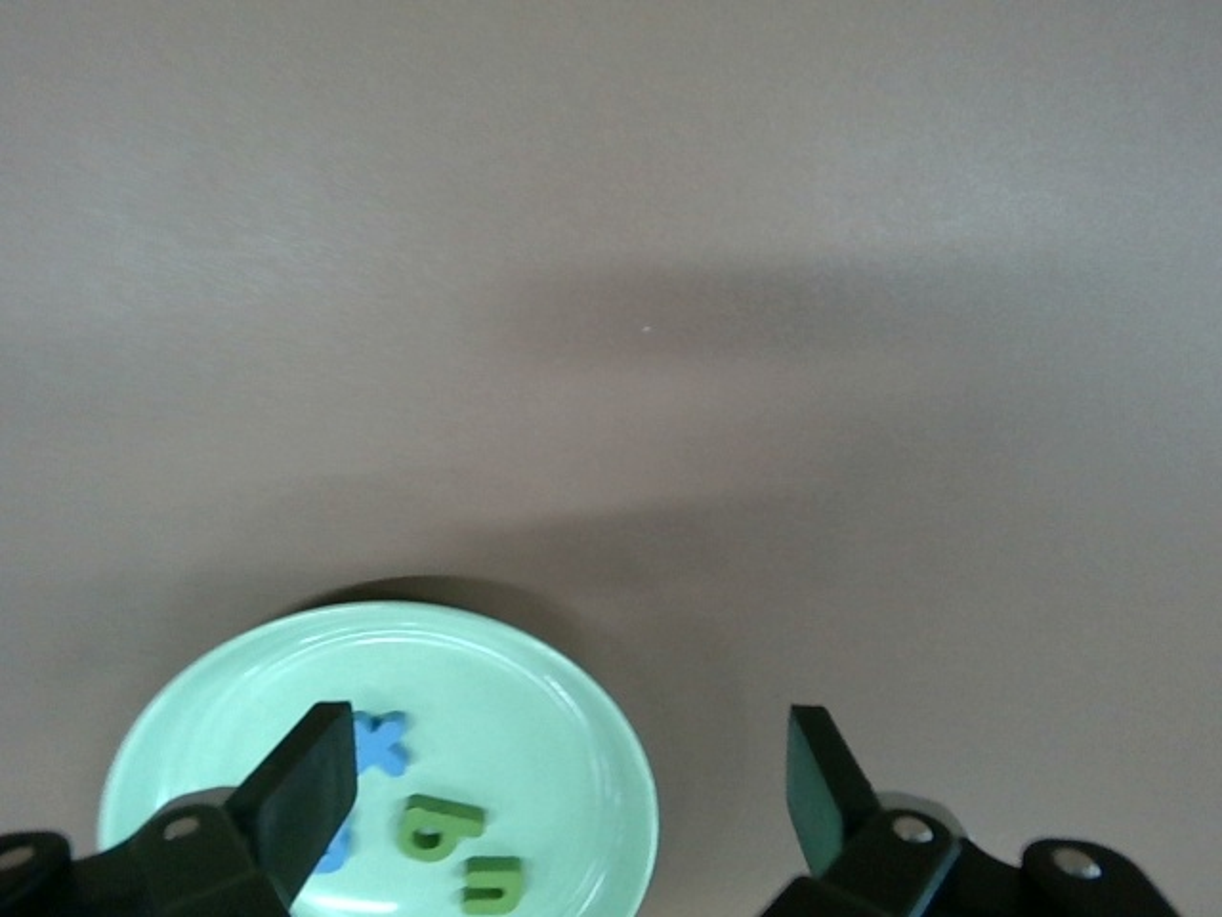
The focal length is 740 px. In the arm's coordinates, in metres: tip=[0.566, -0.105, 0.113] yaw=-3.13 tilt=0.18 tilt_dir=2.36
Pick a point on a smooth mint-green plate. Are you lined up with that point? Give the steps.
Smooth mint-green plate: at (516, 736)
Spot straight below the gripper: (549, 563)
Gap right in the picture ≈ -0.016 m
Gap up in the picture ≈ -0.071 m
Picture right, in the arm's axes = (cos(yaw), sin(yaw)) = (cos(-3.13), sin(-3.13)) = (-1.000, -0.012)
Picture up, in the arm's axes = (-sin(yaw), cos(yaw)) = (0.012, -1.000)
Move = gap right × picture right + gap up × picture up = -0.016 × (-1.000, -0.012) + (-0.071) × (0.012, -1.000) = (0.015, 0.071) m
Target = tip + move = (0.566, -0.105) + (0.015, 0.071) = (0.581, -0.034) m
Length of the move = √(0.015² + 0.071²) = 0.073 m
Lined up (within 0.02 m)? 0.073 ≥ 0.02, so no
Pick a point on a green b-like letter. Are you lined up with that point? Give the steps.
Green b-like letter: at (434, 826)
Spot straight below the gripper: (549, 563)
Gap right in the picture ≈ -0.049 m
Gap up in the picture ≈ -0.103 m
Picture right, in the arm's axes = (cos(yaw), sin(yaw)) = (cos(-3.13), sin(-3.13)) = (-1.000, -0.012)
Picture up, in the arm's axes = (-sin(yaw), cos(yaw)) = (0.012, -1.000)
Move = gap right × picture right + gap up × picture up = -0.049 × (-1.000, -0.012) + (-0.103) × (0.012, -1.000) = (0.048, 0.104) m
Target = tip + move = (0.566, -0.105) + (0.048, 0.104) = (0.614, -0.001) m
Length of the move = √(0.048² + 0.104²) = 0.115 m
Lined up (within 0.02 m)? 0.115 ≥ 0.02, so no
